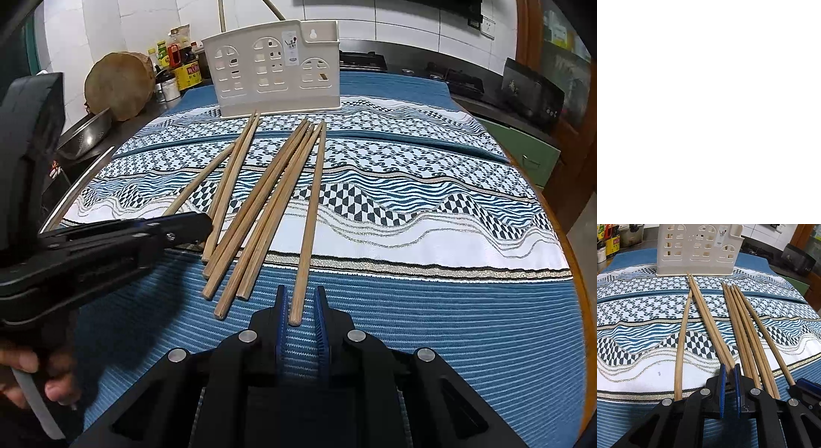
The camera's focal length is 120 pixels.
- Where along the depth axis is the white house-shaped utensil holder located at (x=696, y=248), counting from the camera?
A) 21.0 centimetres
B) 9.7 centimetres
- A
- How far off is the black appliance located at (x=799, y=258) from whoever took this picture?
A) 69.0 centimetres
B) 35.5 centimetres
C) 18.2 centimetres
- A
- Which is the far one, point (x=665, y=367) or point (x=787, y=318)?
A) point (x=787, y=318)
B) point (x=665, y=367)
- A
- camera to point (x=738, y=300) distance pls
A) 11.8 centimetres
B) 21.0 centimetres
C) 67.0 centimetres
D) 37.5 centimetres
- B
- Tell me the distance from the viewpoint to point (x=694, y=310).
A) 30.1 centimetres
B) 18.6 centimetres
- B
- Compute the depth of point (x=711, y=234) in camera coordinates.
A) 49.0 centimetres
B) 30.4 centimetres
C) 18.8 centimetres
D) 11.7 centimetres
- C
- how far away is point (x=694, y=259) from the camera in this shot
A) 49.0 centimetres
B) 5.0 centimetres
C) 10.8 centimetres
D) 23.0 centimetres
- D
